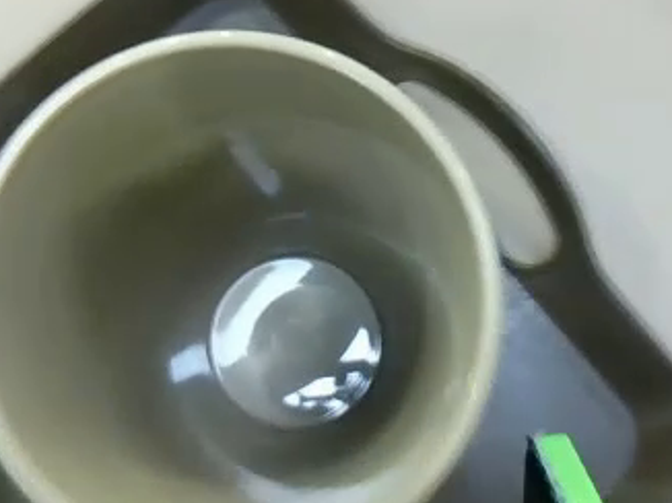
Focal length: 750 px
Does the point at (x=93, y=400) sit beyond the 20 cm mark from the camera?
no
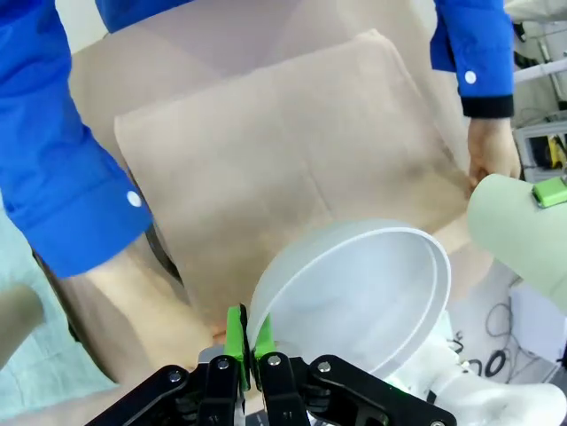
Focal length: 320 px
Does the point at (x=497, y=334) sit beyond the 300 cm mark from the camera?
no
